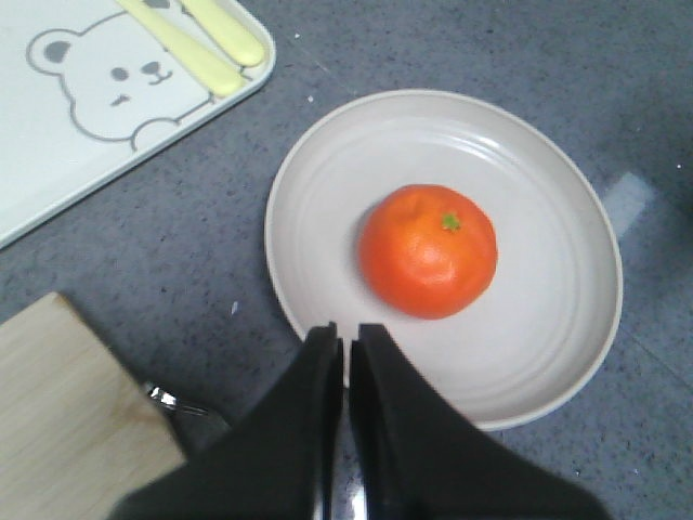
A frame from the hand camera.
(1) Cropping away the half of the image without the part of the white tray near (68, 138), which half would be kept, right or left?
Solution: Left.
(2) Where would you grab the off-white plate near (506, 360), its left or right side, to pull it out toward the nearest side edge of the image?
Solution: Right.
